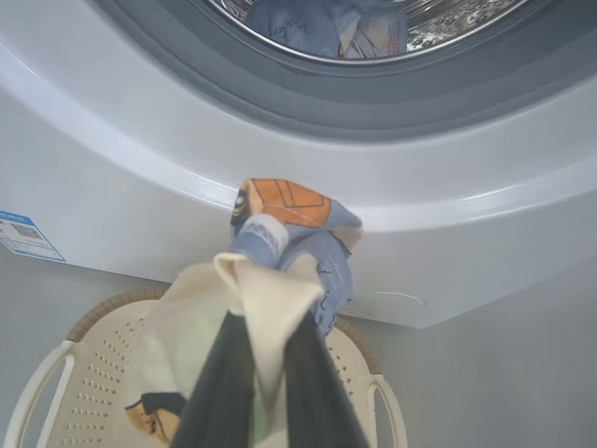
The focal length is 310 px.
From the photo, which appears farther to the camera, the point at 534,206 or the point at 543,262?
the point at 543,262

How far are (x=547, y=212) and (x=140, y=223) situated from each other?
0.320 meters

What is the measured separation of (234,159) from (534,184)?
0.205 m

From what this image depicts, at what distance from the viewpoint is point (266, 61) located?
0.193 metres

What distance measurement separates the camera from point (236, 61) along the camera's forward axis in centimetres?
17.9

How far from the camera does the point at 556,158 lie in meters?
0.198

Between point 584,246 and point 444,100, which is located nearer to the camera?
point 444,100

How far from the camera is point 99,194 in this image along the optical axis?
23.4 centimetres

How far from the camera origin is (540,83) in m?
0.159

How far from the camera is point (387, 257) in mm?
294

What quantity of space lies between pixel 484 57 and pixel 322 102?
94 millimetres

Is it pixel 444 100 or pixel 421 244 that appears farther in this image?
pixel 421 244

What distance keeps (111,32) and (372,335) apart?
17.95 inches

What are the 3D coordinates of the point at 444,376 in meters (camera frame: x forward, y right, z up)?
(0.459, 0.212, -0.221)

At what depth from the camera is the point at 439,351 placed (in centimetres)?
47.8

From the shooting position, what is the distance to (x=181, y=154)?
0.702 feet

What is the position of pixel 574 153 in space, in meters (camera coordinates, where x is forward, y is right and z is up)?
(0.193, 0.170, 0.044)
